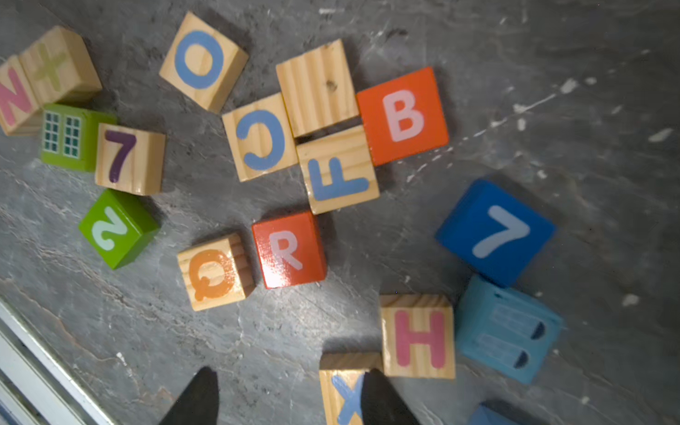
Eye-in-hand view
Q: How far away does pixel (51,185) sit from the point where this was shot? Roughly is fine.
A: Somewhere near 16 cm.
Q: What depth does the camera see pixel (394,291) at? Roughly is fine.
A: About 15 cm.
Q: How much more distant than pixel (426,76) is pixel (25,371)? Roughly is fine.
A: By about 5 cm.
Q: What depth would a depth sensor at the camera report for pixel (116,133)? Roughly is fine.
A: About 14 cm from the camera.
